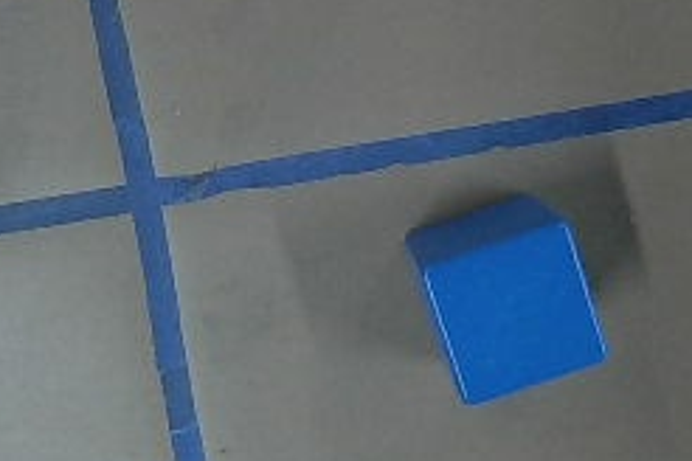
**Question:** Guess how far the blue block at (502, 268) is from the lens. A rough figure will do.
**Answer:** 41 cm.

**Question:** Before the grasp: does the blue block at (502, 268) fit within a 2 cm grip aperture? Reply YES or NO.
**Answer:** NO.

